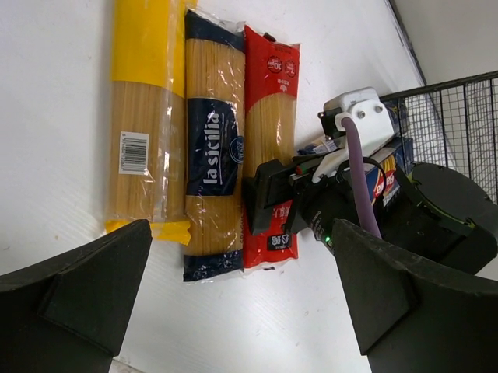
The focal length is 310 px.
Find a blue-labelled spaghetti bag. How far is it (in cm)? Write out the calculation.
Position in the image: (215, 60)
Edge pixels: (213, 276), (215, 21)
Span in pixels = sqrt((215 - 213)**2 + (276 - 21)**2) = 255 px
Physical span ~ 27.4 cm
Depth = focal length * physical span / span in pixels = 310 * 27.4 / 255 = 33.3 cm
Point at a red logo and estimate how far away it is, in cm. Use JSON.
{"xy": [274, 61], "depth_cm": 35.7}
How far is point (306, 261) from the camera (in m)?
0.46
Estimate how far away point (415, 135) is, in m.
0.62
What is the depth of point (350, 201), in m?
0.27
